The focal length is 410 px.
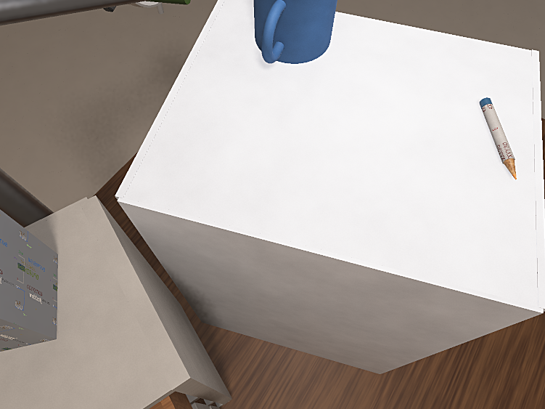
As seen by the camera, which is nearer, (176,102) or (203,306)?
(176,102)

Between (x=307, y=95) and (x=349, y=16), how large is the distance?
0.12m

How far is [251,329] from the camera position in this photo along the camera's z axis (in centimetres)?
67.9

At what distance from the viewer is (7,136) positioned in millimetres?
1698

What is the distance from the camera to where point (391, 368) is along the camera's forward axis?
64.3 cm

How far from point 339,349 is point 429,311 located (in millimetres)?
299

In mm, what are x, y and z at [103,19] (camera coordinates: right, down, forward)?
(-845, -925, 2037)

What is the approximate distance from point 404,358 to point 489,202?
303 mm

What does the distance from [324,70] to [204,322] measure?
0.52 metres

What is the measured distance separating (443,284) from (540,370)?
1.974 ft

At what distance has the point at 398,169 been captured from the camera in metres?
0.35

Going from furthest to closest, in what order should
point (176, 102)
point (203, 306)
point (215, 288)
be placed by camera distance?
point (203, 306) > point (215, 288) > point (176, 102)

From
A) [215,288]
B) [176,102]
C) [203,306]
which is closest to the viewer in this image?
[176,102]

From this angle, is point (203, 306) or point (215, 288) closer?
point (215, 288)

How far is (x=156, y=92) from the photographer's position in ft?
5.97

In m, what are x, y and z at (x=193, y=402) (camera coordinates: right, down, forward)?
(-0.087, 0.216, 0.444)

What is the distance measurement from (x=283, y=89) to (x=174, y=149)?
11.9 centimetres

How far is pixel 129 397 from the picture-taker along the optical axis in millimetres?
312

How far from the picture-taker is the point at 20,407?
12.11 inches

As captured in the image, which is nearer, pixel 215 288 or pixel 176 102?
pixel 176 102

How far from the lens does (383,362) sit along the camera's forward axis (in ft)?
2.03

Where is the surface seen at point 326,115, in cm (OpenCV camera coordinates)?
(5.0, -8.3, 37.6)

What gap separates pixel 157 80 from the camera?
6.079 ft
